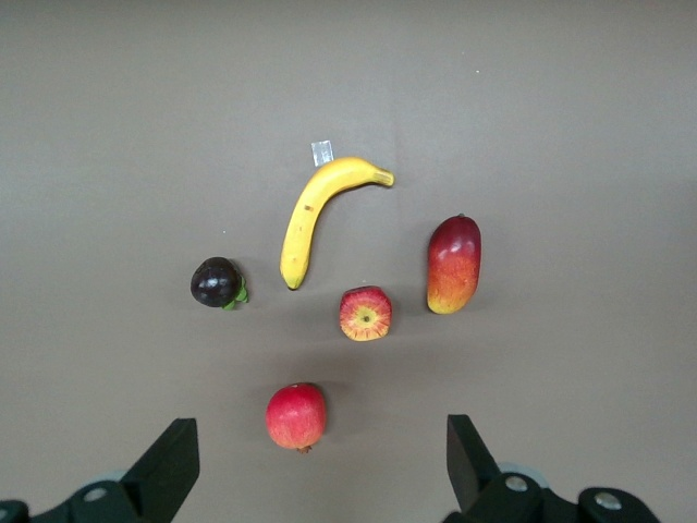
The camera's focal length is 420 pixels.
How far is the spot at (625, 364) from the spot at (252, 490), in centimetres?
54.0

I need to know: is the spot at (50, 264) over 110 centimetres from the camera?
no

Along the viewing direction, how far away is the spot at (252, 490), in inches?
23.4

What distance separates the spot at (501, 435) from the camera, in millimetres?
572

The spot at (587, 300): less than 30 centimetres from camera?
no

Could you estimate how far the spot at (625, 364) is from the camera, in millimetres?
554

